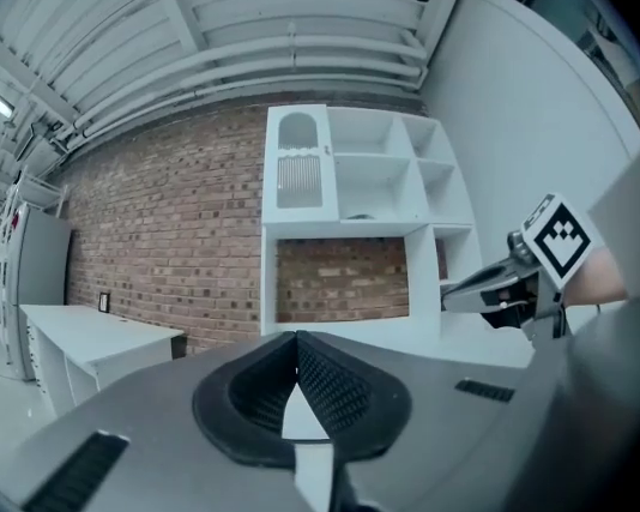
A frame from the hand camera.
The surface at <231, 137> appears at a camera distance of 106.0 centimetres.
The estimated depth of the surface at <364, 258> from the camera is 101.7 centimetres.
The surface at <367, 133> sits 98.4 centimetres from the camera.
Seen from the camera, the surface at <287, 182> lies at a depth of 70.7 centimetres.
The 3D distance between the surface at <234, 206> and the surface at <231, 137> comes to 57.8 centimetres.
